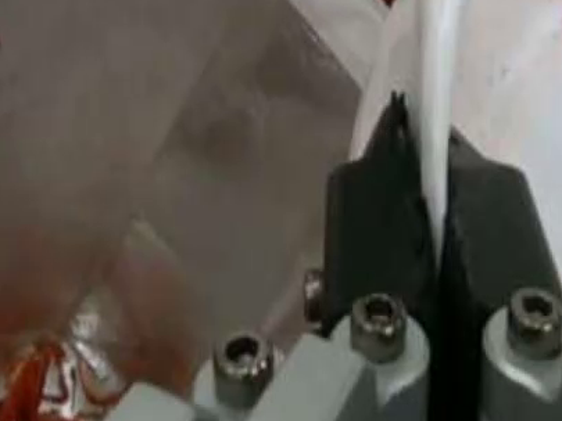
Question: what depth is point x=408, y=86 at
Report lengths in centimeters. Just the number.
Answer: 12.7

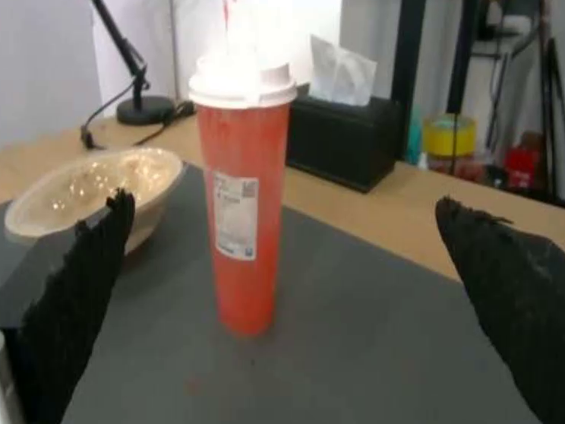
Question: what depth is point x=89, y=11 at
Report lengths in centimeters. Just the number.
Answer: 121.1

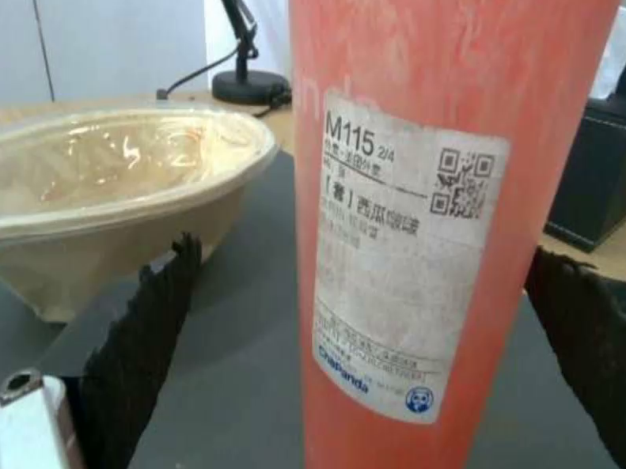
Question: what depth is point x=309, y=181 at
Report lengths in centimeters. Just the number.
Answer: 9.5

